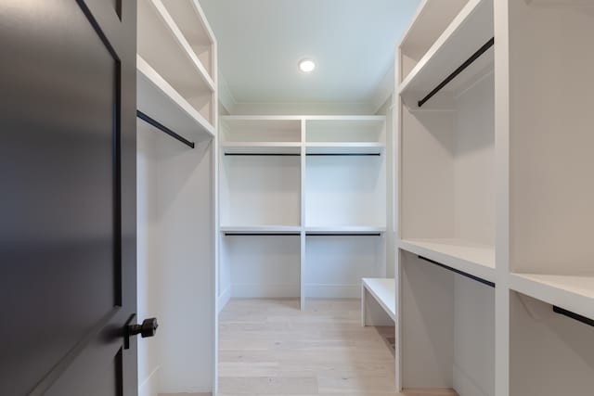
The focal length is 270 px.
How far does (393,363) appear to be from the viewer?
5.92 feet

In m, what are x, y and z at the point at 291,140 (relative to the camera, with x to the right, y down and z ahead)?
(-0.06, -0.67, 3.14)

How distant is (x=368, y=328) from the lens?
232 cm

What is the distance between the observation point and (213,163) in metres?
1.53

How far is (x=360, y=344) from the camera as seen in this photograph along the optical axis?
2055 mm

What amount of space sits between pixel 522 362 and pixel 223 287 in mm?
2581

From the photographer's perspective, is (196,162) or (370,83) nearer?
(196,162)

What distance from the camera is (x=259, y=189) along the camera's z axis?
313cm

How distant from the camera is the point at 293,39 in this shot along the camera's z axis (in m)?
2.02

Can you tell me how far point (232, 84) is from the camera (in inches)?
107

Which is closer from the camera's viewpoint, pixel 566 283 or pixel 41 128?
pixel 41 128

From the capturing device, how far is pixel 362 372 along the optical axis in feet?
5.64

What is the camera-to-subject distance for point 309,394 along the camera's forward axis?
60.1 inches

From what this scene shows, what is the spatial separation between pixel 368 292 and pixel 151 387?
171 cm

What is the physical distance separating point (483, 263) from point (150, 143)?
5.26 ft

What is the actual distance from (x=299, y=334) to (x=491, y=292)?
1.46 m

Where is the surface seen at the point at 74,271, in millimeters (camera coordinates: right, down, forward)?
(-361, 119, 438)

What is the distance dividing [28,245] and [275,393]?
161 cm

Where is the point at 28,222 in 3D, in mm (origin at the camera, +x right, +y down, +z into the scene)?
(-333, 30, 334)

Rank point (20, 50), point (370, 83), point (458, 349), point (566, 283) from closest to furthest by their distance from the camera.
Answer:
point (20, 50) → point (566, 283) → point (458, 349) → point (370, 83)

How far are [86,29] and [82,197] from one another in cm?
30

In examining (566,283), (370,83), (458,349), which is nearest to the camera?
(566,283)

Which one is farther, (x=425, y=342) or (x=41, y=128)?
(x=425, y=342)
